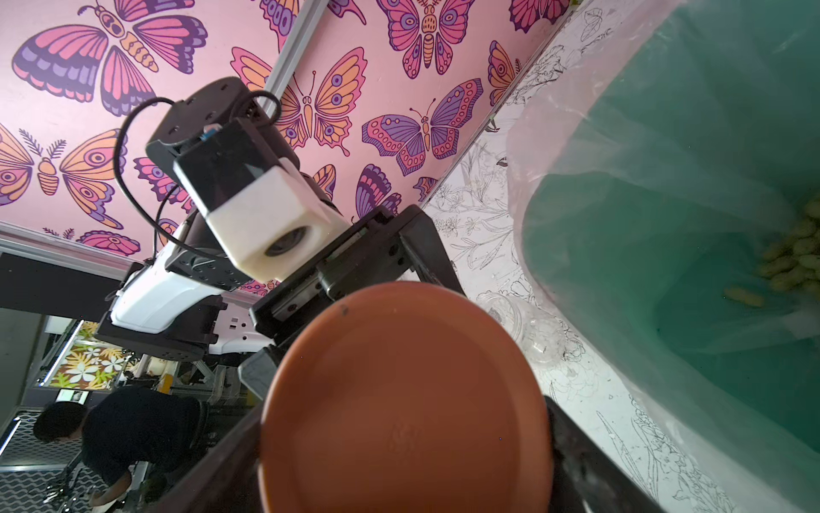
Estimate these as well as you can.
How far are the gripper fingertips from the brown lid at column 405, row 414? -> 2.3 centimeters
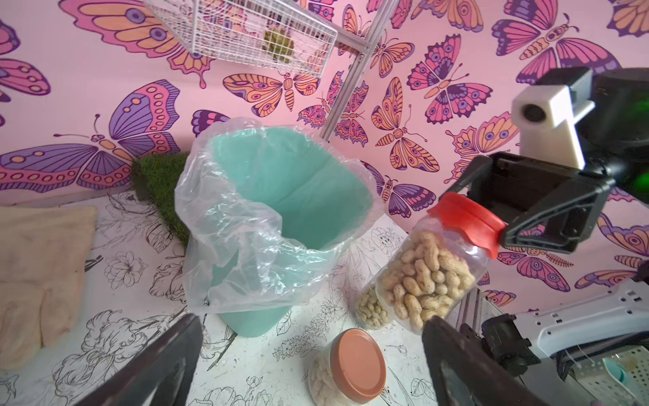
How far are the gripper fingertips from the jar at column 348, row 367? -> 27.7 centimeters
